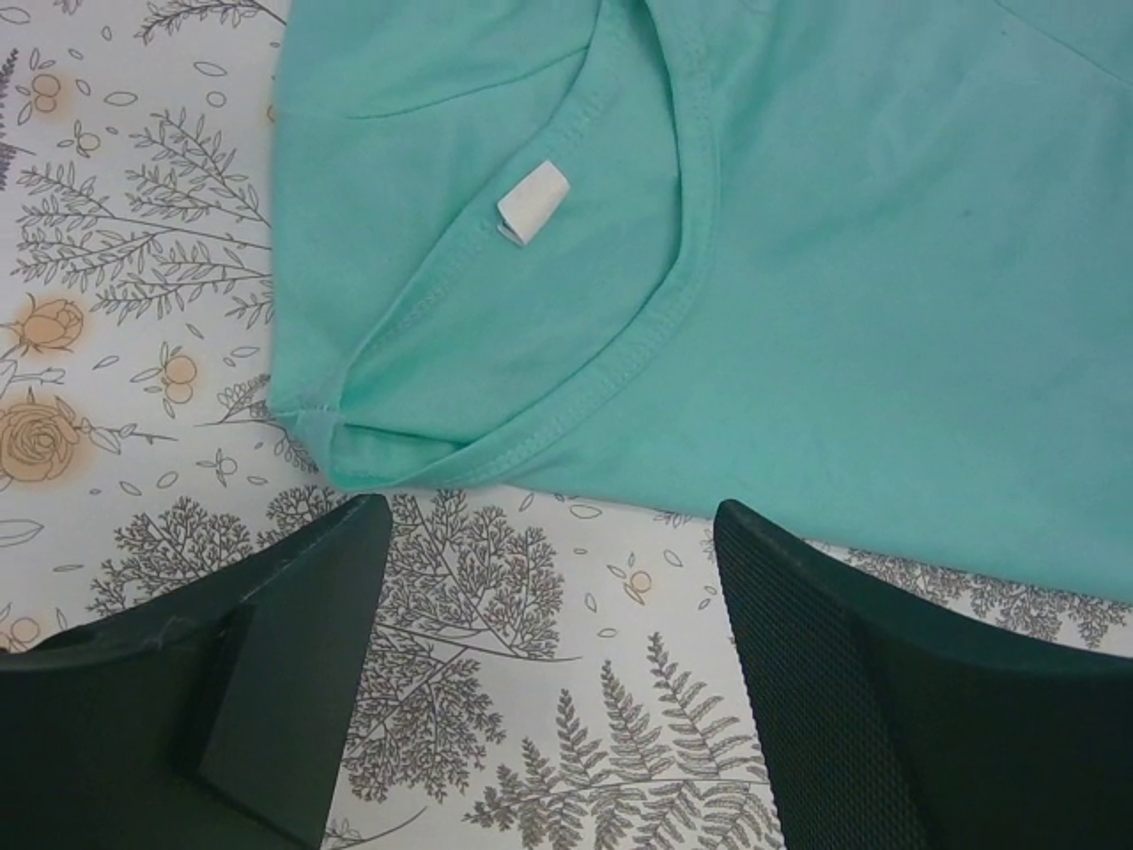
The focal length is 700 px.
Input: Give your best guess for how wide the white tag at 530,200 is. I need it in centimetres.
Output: 1.7 centimetres
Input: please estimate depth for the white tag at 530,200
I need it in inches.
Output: 9.8 inches
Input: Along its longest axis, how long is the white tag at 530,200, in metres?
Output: 0.032 metres
